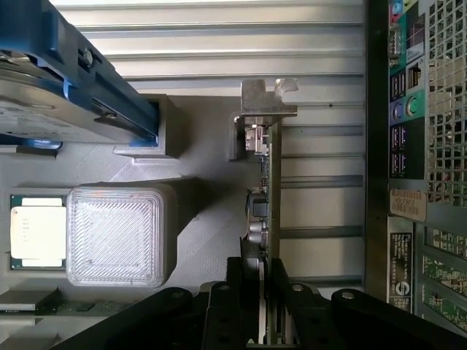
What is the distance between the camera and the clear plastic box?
Roughly 73 millimeters.

